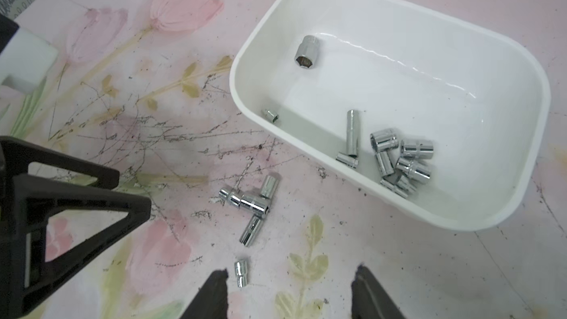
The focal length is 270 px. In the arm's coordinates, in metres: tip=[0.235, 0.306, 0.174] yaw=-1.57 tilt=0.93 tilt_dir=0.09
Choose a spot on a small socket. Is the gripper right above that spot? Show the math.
Small socket: pixel (307, 52)
Spot straight below the gripper: (307, 278)
Error right in the image ≈ 0.006 m
Error up in the image ≈ 0.209 m
Image right, in the arm's axes = (cos(yaw), sin(yaw)) = (cos(-1.57), sin(-1.57)) = (0.001, -1.000)
Image up, in the arm's axes = (-sin(yaw), cos(yaw)) = (1.000, 0.001)
Move = error right * image right + error up * image up = 0.006 * (0.001, -1.000) + 0.209 * (1.000, 0.001) = (0.209, -0.006) m
Target = tip + move = (0.235, 0.306) + (0.209, -0.006) = (0.444, 0.300) m
Distance to move = sqrt(0.209^2 + (-0.006)^2) = 0.209 m
Lined up (within 0.02 m)? 0.209 >= 0.02, so no
